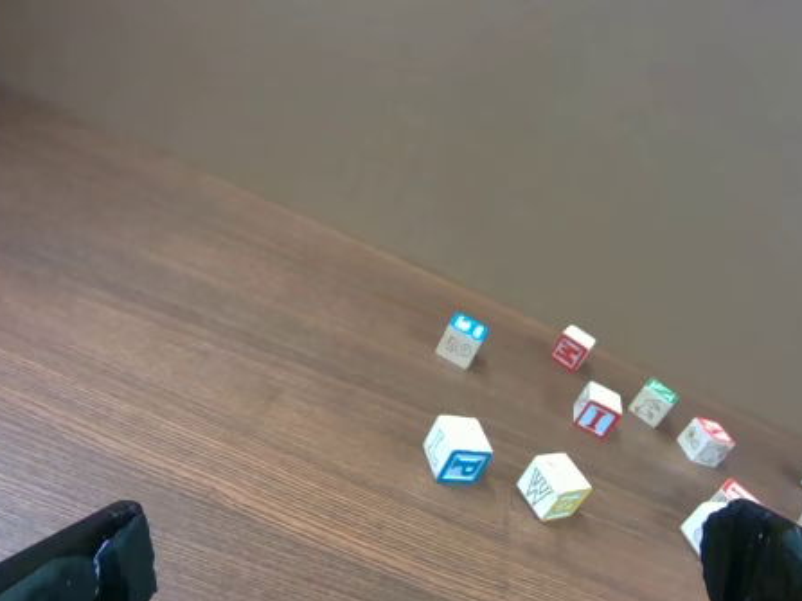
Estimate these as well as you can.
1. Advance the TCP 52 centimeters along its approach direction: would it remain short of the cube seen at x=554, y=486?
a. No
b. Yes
a
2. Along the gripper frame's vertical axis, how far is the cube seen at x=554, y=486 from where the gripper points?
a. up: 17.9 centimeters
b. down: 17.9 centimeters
b
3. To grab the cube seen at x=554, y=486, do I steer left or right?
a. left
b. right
b
